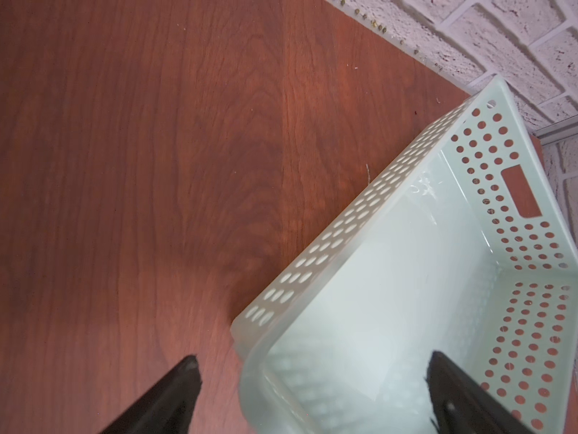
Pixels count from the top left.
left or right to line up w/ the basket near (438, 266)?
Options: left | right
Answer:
right
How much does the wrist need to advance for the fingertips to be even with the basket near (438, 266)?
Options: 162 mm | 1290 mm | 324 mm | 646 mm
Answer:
162 mm
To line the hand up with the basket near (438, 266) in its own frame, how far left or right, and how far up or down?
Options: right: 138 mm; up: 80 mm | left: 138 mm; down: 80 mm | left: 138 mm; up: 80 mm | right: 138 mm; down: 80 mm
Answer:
right: 138 mm; down: 80 mm
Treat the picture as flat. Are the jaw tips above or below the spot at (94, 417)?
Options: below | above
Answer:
above
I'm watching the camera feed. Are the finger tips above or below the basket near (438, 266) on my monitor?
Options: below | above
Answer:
below
